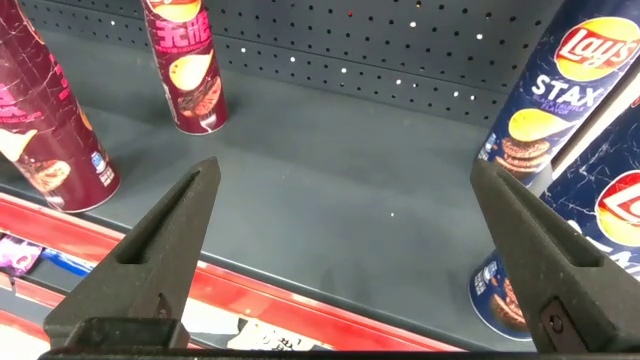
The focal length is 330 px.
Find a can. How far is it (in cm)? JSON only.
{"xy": [176, 18], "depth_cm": 29.1}
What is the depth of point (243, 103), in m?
0.44
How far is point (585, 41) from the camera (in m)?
0.25
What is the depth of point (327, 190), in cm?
34.4
